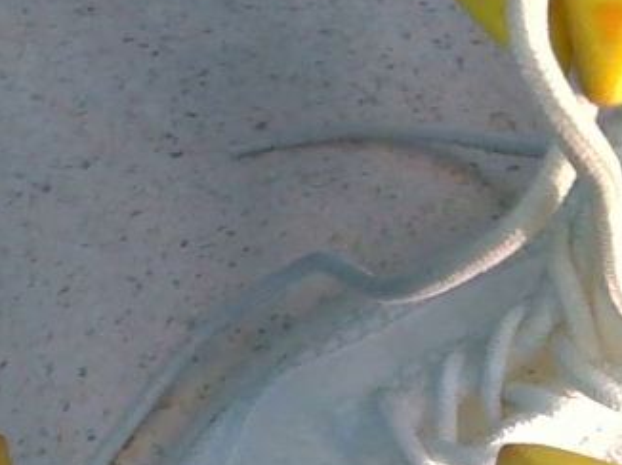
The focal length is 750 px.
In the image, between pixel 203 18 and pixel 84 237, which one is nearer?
pixel 84 237

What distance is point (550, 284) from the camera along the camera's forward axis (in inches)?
6.00

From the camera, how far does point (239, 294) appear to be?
0.233m

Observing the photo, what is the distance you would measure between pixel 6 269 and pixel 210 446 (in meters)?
0.116

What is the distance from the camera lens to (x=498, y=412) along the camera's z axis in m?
0.152

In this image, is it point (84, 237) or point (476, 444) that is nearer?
point (476, 444)

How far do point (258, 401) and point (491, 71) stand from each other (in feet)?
0.425

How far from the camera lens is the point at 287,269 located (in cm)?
23.2

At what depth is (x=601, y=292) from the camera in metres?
0.134

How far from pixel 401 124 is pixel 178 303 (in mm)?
92

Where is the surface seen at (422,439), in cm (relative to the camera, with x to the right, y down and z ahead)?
(2.3, 4.3, 15.9)

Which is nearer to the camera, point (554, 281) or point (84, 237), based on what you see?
point (554, 281)

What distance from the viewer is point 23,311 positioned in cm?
24.9

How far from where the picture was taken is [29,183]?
0.271 metres

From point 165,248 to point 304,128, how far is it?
62 mm

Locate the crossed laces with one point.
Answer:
[573, 157]

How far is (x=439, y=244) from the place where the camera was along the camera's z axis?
22.4cm

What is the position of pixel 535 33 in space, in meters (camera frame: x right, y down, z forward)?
(0.028, -0.025, 0.095)
